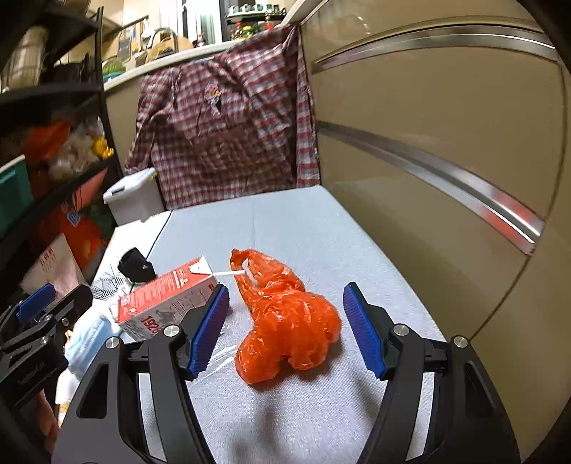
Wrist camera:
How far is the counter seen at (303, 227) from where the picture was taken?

The counter seen at (303, 227) sits about 36.4 cm away.

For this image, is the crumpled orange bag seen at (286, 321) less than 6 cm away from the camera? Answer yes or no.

No.

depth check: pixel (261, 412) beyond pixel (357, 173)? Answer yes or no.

No.

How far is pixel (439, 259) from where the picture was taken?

Its depth is about 23.2 cm.

